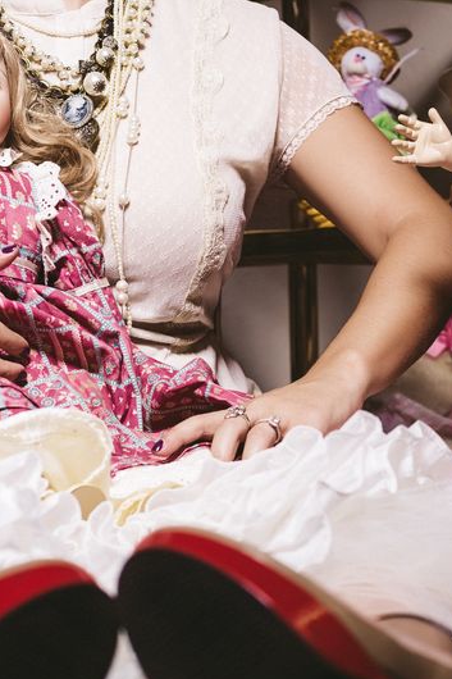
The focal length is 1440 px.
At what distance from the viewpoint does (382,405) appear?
2137 millimetres

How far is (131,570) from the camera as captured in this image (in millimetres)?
780

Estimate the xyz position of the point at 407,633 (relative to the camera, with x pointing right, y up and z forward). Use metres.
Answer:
(0.10, -0.16, 0.83)

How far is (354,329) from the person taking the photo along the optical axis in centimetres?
138

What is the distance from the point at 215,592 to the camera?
2.39ft

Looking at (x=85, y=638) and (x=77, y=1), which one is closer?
(x=85, y=638)

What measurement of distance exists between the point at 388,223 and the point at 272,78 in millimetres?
202

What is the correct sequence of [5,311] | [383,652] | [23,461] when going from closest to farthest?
[383,652] < [23,461] < [5,311]

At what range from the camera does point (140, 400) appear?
132 cm

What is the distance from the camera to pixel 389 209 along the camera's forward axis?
1.50 m

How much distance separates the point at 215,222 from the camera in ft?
4.91

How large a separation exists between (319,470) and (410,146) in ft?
1.57

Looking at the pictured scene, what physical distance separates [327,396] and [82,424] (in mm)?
259

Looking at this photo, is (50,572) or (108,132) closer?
(50,572)

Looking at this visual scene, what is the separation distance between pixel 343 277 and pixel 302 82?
3.07 ft

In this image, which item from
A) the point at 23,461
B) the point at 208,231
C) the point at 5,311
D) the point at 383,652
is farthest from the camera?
the point at 208,231

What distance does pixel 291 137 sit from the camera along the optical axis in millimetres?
1544

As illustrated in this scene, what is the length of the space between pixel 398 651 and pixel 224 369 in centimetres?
86

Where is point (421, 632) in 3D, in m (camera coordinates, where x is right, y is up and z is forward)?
(0.11, -0.16, 0.84)

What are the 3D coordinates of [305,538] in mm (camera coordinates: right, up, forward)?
(51, -129, 957)

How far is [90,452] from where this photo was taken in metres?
1.11

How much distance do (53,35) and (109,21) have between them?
7cm

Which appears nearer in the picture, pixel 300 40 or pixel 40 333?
pixel 40 333
